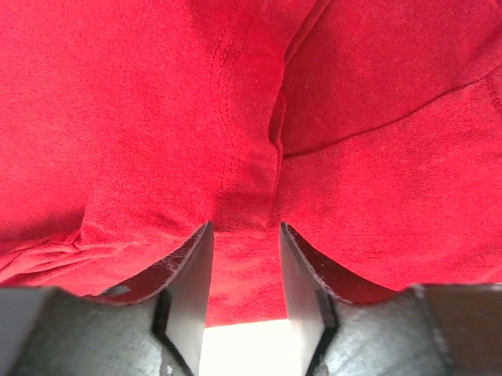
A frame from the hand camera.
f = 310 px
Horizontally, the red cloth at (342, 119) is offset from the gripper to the right.
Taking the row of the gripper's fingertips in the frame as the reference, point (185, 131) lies above it.
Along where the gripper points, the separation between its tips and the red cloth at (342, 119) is 0.027 m.
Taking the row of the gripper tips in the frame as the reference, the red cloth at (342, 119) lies above it.
